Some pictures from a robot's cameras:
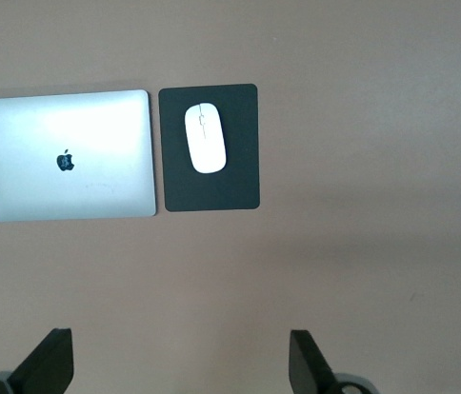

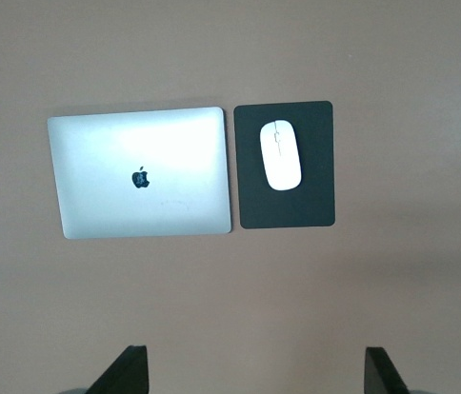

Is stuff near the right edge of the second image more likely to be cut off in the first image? No
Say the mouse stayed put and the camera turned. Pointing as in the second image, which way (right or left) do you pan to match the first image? Right
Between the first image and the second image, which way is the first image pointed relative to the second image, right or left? Right
